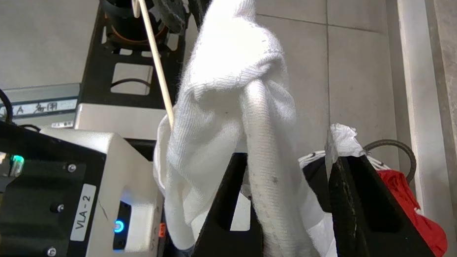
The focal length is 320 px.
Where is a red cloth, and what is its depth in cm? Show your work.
Pixel: (431, 231)
Edge pixels: (387, 170), (445, 251)
Apparent size = √((445 − 387)² + (251 − 170)²) = 100 px
Actual size ≈ 19.4 cm
Distance from the camera = focal length × actual size / apparent size = 320 × 19.4 / 100 = 62.1 cm
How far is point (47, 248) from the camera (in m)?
0.222
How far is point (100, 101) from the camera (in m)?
0.508
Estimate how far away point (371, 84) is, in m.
1.161
